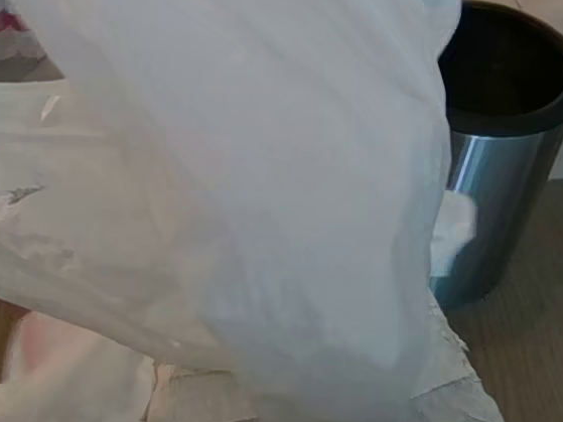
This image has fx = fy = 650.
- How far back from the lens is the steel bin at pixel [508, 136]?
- 61.3 centimeters
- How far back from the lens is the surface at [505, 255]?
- 80.8 centimeters
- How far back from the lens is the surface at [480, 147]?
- 62.6 centimeters
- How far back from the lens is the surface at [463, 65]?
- 74.9 centimeters
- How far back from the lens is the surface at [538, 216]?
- 94.4 centimeters
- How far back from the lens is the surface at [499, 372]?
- 80.7 centimeters
